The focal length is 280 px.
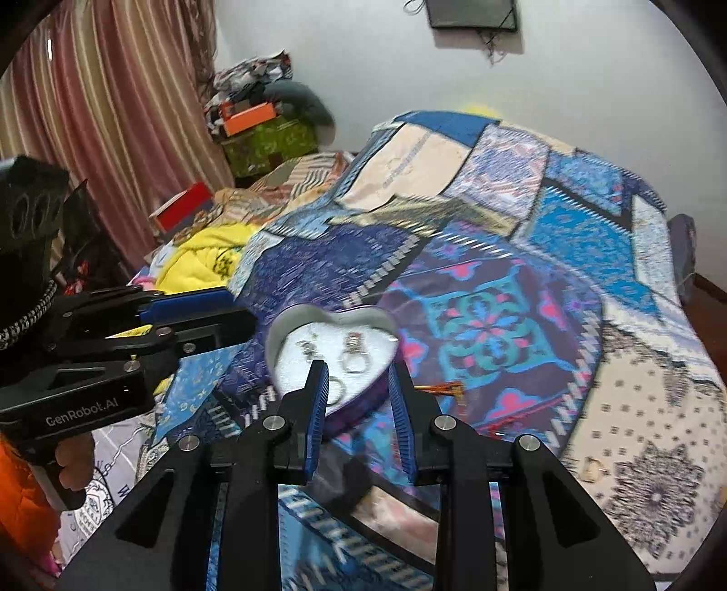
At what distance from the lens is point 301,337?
0.216 metres

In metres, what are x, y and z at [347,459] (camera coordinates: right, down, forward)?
(-0.005, 0.104, 0.164)

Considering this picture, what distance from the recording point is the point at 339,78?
47.78 inches

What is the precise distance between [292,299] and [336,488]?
0.570ft

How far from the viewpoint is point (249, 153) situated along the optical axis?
4.520 feet

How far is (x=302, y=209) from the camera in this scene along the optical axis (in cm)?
45.7

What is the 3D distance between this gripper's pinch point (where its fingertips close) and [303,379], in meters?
0.067

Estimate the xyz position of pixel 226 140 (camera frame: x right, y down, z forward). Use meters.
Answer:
(-0.759, -0.947, 1.331)

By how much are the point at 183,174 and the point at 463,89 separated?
1668 millimetres

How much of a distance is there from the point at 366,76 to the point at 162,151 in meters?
1.285

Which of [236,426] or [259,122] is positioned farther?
[259,122]

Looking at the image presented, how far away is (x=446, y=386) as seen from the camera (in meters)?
0.189

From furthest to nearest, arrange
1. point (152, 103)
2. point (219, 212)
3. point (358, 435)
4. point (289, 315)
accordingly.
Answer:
point (152, 103), point (219, 212), point (289, 315), point (358, 435)

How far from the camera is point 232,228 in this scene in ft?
1.662

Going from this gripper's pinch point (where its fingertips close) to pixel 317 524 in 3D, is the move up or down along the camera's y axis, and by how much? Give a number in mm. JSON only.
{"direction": "down", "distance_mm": 102}

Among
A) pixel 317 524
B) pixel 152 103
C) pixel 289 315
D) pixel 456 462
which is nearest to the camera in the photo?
pixel 456 462

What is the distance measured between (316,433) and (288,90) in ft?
5.468

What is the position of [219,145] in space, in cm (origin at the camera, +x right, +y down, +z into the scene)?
(-86.6, -99.2, 144.2)

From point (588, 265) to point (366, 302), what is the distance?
335 mm

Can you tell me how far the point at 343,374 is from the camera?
0.181 m

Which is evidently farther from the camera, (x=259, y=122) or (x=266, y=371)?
(x=259, y=122)

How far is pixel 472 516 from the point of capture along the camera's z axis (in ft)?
0.142

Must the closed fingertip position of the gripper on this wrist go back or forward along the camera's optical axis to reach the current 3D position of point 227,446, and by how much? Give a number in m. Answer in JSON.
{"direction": "back", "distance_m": 0.061}

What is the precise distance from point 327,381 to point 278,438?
4.3 centimetres

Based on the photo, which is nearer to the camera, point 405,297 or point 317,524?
point 317,524

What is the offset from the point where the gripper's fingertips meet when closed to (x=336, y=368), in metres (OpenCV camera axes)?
(-0.013, 0.009, 0.057)

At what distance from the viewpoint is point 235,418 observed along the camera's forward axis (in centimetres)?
19.9
